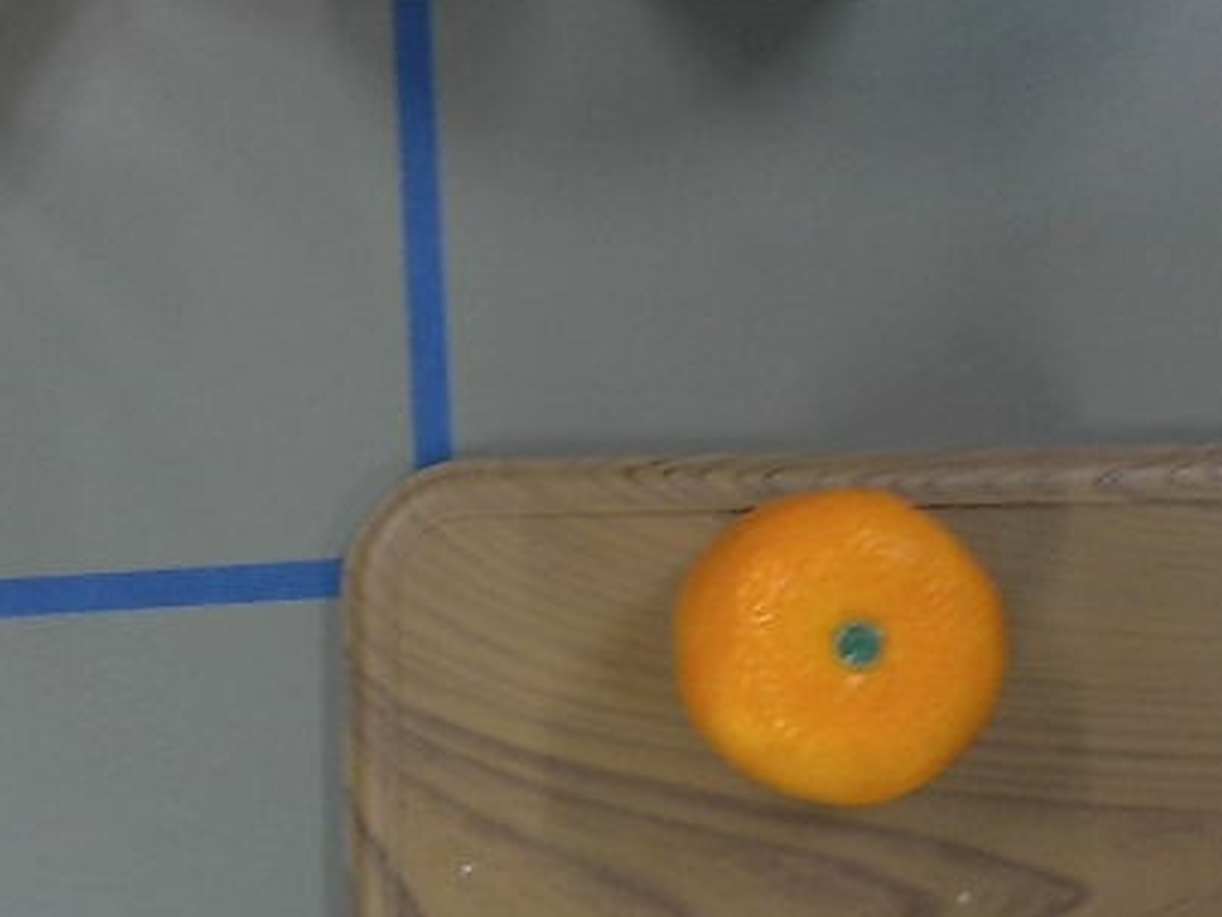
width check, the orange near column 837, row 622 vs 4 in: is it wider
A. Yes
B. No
B.
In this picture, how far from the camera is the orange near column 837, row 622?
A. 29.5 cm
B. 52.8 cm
A.
